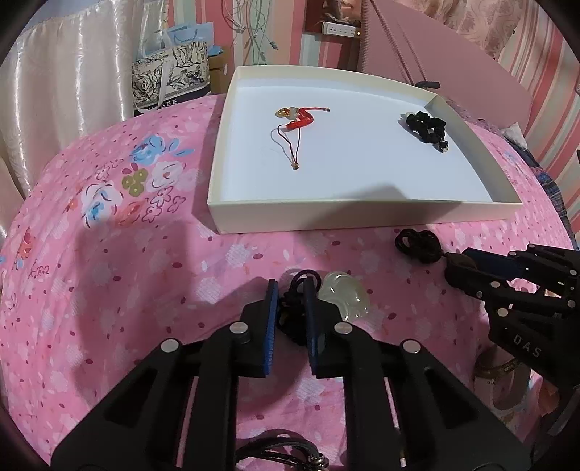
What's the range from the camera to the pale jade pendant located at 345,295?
The camera is 0.122 metres from the pale jade pendant located at 345,295.

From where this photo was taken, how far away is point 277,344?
It's about 0.112 metres away.

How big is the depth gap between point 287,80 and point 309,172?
About 0.079 metres further away.

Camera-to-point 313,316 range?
About 0.083 metres.

